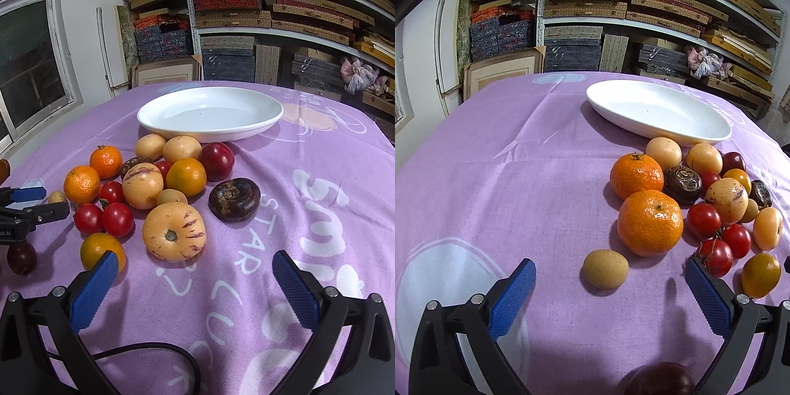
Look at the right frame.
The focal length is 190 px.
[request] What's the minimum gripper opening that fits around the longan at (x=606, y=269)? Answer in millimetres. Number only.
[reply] 30
